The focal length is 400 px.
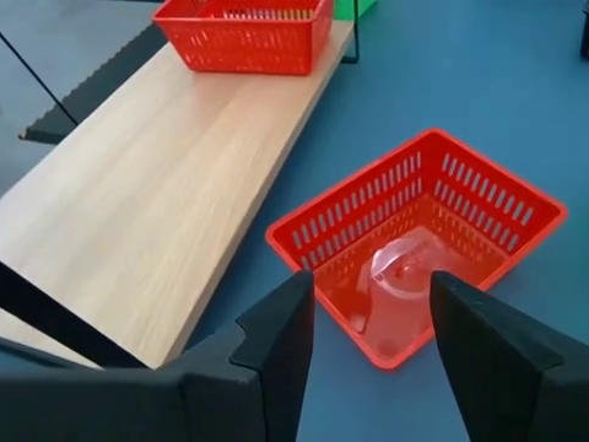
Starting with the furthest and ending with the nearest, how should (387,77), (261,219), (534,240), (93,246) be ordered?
(387,77), (261,219), (93,246), (534,240)

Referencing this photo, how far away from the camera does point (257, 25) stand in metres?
0.340

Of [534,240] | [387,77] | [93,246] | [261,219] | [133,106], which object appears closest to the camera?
[534,240]

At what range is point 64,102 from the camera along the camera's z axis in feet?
7.817

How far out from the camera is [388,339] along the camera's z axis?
0.249 m

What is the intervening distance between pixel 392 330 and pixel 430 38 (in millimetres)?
400

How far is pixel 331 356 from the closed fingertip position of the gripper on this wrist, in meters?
0.158

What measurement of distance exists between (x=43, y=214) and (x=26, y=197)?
0.029 m

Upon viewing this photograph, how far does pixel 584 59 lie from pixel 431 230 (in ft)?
1.034

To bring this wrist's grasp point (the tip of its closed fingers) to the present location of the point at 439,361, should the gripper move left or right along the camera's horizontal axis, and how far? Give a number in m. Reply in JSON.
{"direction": "right", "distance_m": 0.068}

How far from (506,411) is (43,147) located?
247.8cm

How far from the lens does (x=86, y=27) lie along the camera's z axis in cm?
302.4

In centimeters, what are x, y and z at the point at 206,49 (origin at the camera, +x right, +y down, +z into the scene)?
(-8.0, -15.8, 37.6)

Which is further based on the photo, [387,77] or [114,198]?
[387,77]

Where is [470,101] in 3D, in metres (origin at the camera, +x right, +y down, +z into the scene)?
(0.183, -0.124, 0.395)

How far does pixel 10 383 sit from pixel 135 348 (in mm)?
204

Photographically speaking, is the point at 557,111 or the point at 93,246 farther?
the point at 557,111

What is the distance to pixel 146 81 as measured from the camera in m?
0.409

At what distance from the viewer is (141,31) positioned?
2892 millimetres

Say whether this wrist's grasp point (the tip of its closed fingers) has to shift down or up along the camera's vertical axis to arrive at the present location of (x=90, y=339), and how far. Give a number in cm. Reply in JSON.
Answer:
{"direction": "down", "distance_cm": 2.8}

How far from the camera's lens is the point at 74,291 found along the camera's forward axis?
257 millimetres

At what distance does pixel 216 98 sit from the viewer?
1.222 ft

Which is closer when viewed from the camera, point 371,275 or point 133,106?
point 371,275

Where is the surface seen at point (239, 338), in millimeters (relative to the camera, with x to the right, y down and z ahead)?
(-9, 21, 71)

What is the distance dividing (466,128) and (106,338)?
1.126ft

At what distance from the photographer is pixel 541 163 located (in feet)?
1.067

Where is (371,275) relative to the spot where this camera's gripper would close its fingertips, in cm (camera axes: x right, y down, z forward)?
(3.4, 1.9, 17.4)
